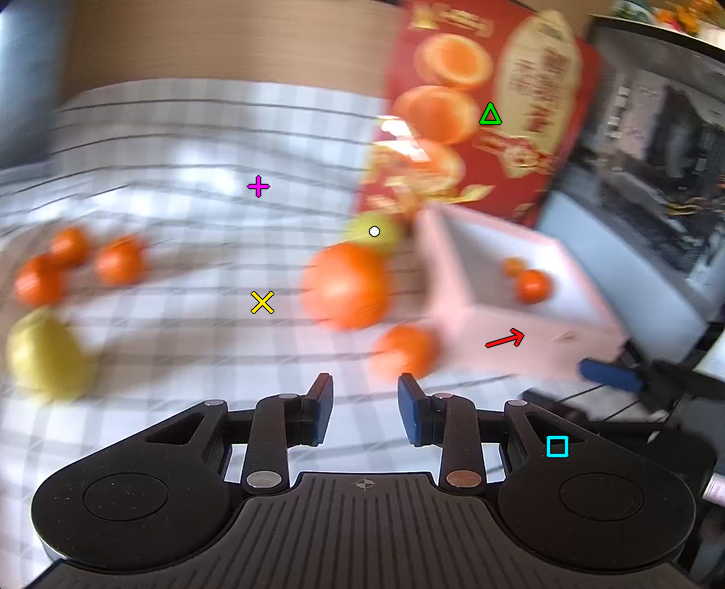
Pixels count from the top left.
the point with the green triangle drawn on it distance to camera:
13 in
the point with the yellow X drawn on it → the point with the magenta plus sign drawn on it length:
6 in
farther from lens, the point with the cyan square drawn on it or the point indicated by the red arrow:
the point indicated by the red arrow
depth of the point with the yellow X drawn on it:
11 in
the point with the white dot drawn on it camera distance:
13 in
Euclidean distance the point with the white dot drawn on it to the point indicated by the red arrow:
7 in
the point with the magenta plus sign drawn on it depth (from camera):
14 in
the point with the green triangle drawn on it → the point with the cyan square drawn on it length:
15 in
